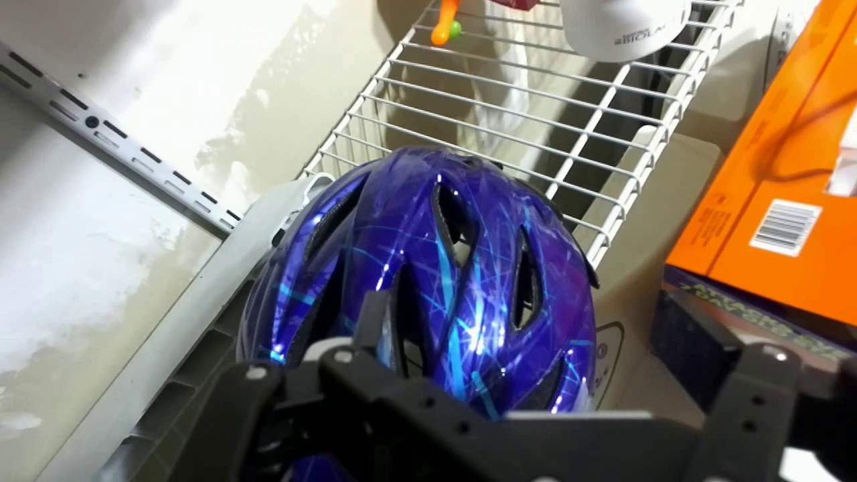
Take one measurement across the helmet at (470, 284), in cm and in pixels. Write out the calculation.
Actual size ≈ 17.3 cm
Edge pixels: (281, 240), (592, 313)
Size in pixels = √((592 − 281)² + (313 − 240)²) = 319 px
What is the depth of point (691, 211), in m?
0.572
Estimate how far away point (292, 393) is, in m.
0.110
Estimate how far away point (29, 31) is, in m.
0.330
